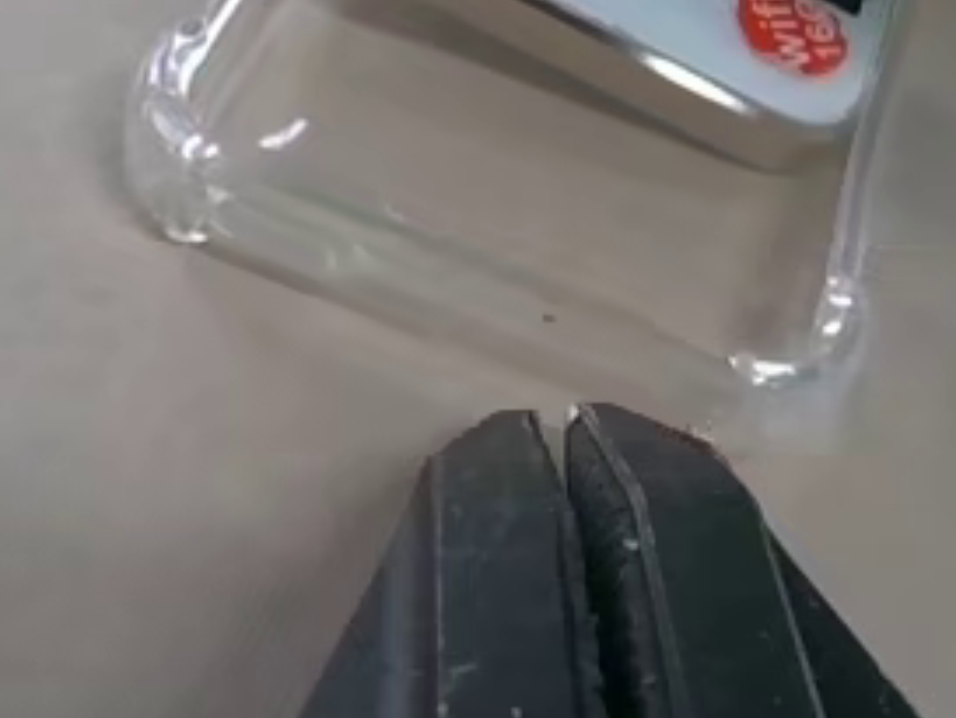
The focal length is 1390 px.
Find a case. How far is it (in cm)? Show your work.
Position in the image: (341, 138)
Edge pixels: (135, 89), (862, 222)
Size in pixels = sqrt((862 - 135)**2 + (222 - 89)**2) = 739 px
Physical size ~ 6.6 cm
Distance = focal length * physical size / size in pixels = 1390 * 6.6 / 739 = 12.4 cm
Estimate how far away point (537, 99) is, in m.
0.13
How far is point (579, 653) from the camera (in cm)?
6.7
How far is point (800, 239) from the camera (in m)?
0.12
